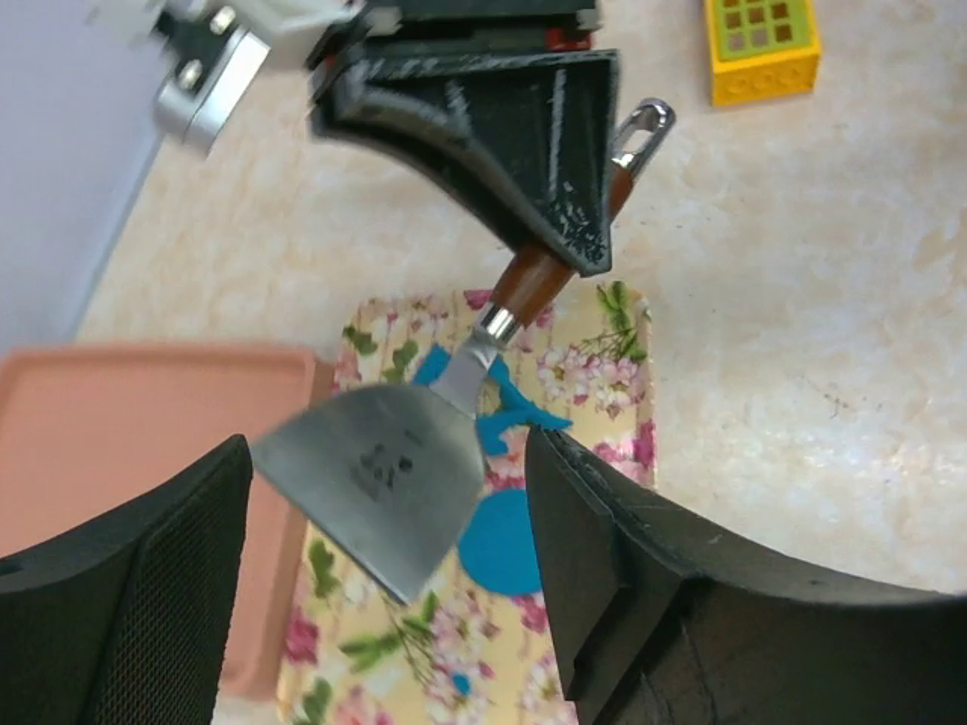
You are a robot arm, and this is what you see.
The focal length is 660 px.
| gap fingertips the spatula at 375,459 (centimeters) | 10.9 |
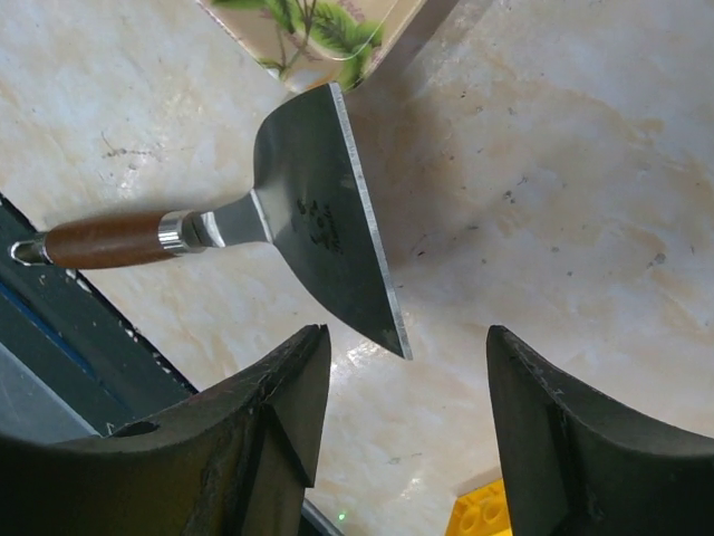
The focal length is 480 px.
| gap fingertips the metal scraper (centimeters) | 6.1 |
